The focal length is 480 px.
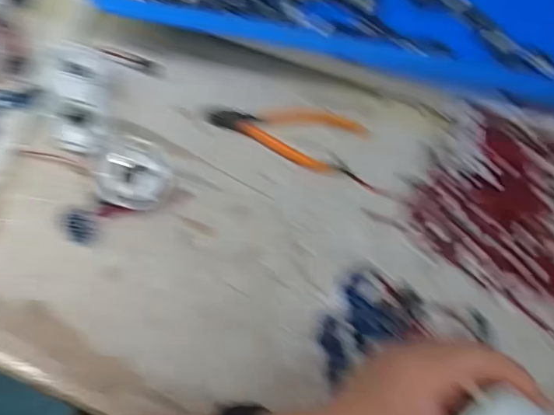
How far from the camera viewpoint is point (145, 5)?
394 mm

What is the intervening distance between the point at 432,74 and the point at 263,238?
0.20m

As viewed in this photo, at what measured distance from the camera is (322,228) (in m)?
0.40

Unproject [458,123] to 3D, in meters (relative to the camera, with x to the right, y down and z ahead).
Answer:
(0.141, -0.071, 0.419)

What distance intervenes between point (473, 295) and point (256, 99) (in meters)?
0.22

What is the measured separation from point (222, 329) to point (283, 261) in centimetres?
6.9

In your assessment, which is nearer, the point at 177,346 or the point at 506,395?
the point at 506,395

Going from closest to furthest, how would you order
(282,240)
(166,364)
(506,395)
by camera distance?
(506,395) < (166,364) < (282,240)

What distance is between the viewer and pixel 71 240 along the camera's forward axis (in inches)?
13.88

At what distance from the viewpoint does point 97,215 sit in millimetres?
360

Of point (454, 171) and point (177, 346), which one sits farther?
point (454, 171)

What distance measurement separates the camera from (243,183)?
401 mm

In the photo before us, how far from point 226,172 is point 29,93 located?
0.613 ft

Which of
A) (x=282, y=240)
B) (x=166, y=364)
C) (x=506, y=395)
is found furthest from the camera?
(x=282, y=240)

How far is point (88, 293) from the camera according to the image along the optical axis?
34.9cm

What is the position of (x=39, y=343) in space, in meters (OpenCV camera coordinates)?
(-0.174, 0.100, 0.335)

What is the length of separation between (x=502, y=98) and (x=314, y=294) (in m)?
0.21

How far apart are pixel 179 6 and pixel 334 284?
0.869ft

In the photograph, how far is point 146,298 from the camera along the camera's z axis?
1.165 ft

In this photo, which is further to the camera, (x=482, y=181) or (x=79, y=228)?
(x=482, y=181)

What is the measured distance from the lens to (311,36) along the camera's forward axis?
420 mm

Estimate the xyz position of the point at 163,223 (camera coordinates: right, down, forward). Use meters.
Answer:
(-0.090, 0.013, 0.370)

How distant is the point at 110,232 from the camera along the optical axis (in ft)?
1.18
